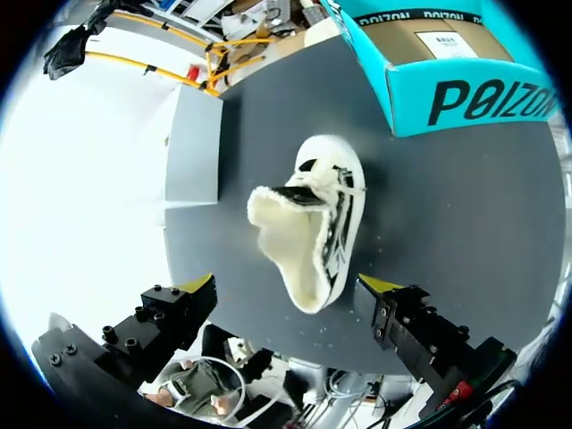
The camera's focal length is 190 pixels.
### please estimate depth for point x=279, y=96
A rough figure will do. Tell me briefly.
Looks like 34cm.

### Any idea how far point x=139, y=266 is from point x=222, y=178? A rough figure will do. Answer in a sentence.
My estimate is 134cm.

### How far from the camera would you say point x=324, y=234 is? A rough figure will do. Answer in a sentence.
The depth is 19cm.

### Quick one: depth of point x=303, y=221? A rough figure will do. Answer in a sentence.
The depth is 25cm.

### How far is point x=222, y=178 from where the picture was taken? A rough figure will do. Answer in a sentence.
It's about 43cm away.

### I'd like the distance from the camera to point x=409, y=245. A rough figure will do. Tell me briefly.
Roughly 22cm from the viewpoint.

